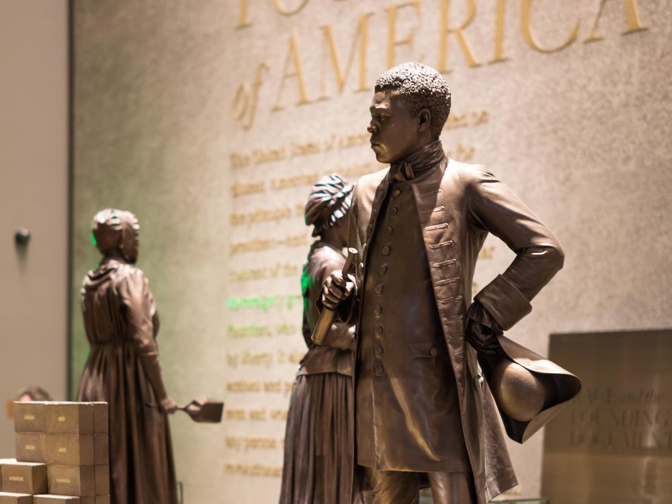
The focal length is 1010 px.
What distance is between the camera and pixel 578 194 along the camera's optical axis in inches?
251

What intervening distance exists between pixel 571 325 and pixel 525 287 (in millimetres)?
3357

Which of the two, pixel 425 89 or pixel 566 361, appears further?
pixel 566 361

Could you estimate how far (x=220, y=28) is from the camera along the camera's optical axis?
8984 mm

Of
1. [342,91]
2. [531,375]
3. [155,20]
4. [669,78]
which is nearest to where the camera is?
[531,375]

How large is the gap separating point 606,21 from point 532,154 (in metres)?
0.96

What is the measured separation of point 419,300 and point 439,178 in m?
0.42

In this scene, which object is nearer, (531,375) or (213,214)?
(531,375)

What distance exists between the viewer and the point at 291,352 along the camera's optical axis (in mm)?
8227

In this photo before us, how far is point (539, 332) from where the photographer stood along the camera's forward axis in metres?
6.53

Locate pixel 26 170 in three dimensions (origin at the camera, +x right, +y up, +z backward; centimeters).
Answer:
(-296, 78, -964)

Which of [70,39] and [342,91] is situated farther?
[70,39]

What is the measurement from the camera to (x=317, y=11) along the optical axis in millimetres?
8219

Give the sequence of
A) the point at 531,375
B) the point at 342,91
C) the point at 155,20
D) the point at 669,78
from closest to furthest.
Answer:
the point at 531,375, the point at 669,78, the point at 342,91, the point at 155,20

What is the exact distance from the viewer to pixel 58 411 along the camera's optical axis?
4.93m

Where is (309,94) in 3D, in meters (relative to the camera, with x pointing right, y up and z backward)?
(-0.22, 1.29, -8.23)

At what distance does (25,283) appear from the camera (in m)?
9.58

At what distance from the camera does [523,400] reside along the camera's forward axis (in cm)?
302

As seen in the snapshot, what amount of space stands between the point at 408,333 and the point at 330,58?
5.20 metres

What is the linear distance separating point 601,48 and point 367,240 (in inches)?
141

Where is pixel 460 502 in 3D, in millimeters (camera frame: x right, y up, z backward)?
(388, -778, -3139)

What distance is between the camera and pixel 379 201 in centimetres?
339

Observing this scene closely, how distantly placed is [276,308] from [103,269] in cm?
239
